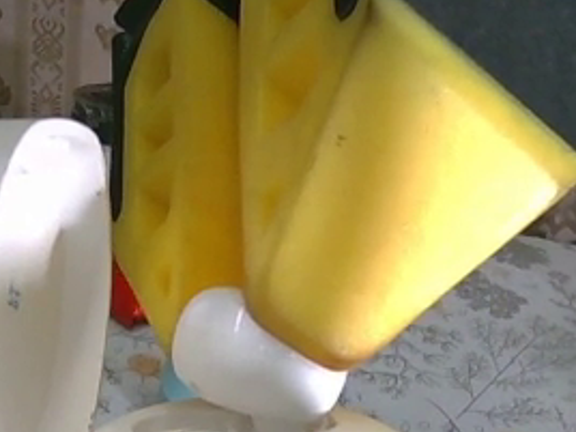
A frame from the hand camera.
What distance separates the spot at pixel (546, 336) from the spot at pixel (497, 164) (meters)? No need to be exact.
Approx. 0.50 meters.
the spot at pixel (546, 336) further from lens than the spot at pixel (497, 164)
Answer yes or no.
Yes.
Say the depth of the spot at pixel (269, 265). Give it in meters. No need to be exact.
Approx. 0.09 meters.
